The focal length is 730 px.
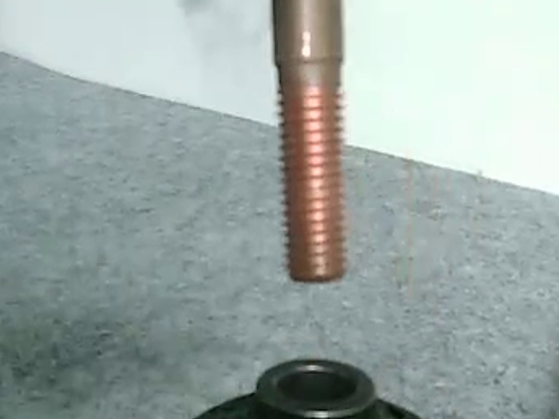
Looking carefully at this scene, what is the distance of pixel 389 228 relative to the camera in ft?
1.414

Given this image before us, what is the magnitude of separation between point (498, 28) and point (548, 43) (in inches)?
1.27

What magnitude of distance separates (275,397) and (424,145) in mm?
421

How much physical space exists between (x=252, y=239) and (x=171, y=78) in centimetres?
24.4

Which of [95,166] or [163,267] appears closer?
[163,267]

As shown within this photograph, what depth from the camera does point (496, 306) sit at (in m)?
0.357

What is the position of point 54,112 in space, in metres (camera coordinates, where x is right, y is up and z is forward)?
(-0.177, 0.075, 0.610)

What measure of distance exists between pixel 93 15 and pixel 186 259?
1.053 ft

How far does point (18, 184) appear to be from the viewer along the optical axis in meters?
0.498

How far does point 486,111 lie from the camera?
18.63 inches

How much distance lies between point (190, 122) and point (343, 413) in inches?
19.58

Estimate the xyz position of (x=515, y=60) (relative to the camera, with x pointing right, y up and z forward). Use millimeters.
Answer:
(145, 91, 450)

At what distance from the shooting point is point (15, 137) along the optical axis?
56.7 cm

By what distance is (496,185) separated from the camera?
47.5 cm

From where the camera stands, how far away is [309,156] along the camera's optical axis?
10.2cm

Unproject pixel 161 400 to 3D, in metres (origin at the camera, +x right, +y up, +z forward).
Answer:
(-0.049, -0.080, 0.308)

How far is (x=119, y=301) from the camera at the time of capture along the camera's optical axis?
1.229 feet

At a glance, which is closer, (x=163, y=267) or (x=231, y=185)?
(x=163, y=267)

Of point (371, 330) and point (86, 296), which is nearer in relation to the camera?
point (371, 330)

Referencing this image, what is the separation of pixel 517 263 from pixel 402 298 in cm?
7.4

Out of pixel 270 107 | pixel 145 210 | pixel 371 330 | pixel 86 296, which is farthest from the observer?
pixel 270 107

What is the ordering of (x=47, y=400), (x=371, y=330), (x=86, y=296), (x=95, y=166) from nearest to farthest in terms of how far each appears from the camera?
(x=47, y=400), (x=371, y=330), (x=86, y=296), (x=95, y=166)

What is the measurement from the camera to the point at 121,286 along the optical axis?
385 millimetres
